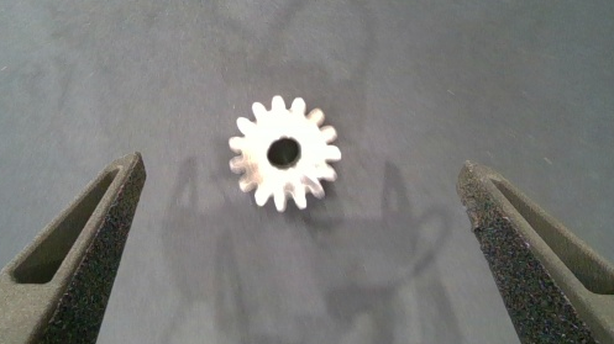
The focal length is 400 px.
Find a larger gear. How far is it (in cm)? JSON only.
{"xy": [284, 152], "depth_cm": 19.0}
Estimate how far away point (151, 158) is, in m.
0.211
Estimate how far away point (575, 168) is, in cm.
21.3
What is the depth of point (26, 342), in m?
0.065
